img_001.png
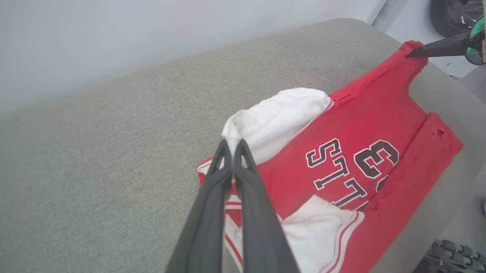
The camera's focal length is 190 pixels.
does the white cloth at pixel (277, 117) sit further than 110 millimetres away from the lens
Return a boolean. true
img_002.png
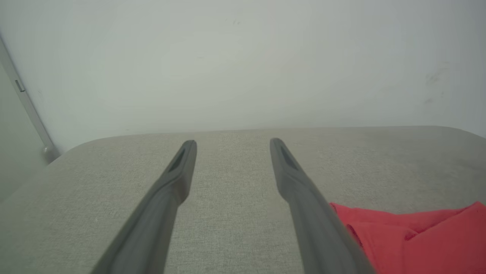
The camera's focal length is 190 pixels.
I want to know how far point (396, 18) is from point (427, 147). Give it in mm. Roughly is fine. 421 millimetres
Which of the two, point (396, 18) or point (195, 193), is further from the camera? point (396, 18)
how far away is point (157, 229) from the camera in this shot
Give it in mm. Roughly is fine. 61 millimetres
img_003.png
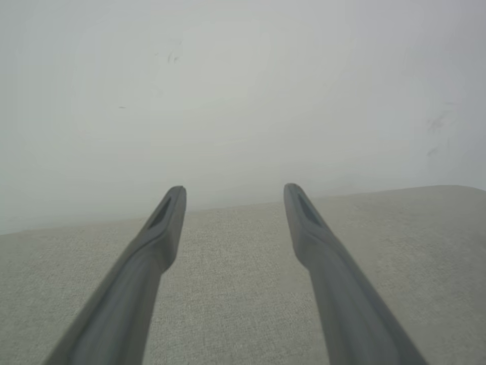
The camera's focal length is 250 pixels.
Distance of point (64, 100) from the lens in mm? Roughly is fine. 463 millimetres
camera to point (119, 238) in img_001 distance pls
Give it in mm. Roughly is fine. 203 millimetres
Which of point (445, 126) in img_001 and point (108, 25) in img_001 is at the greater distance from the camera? point (108, 25) in img_001
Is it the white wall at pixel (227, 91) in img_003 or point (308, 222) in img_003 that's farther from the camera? the white wall at pixel (227, 91) in img_003
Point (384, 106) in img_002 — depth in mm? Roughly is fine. 691 millimetres
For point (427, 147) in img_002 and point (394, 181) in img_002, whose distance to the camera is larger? point (427, 147) in img_002
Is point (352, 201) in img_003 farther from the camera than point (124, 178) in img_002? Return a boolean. true
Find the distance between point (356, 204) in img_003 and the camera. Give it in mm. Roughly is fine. 461 millimetres
